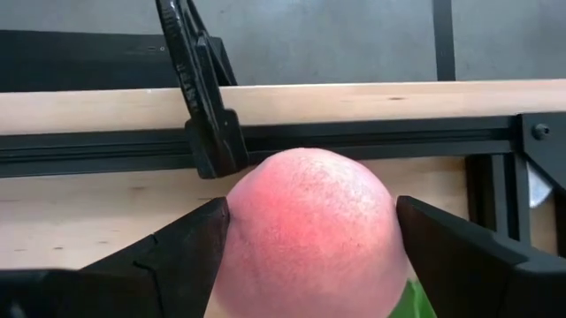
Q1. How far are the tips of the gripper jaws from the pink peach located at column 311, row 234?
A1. 1.9 cm

